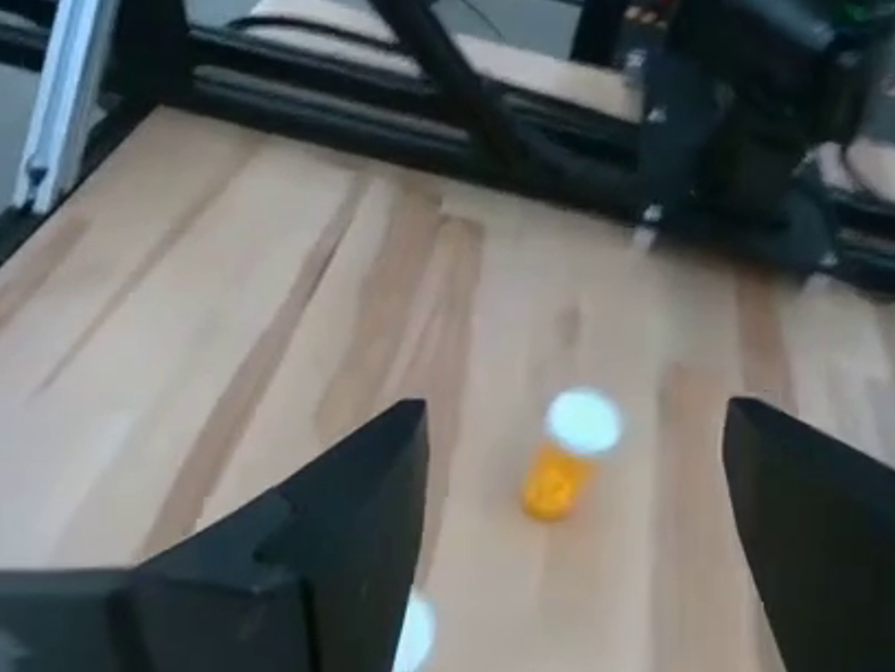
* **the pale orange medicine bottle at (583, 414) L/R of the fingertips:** Right
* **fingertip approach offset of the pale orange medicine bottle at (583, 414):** 0.132 meters
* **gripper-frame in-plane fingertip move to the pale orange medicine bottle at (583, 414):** 0.024 meters to the right / 0.074 meters down
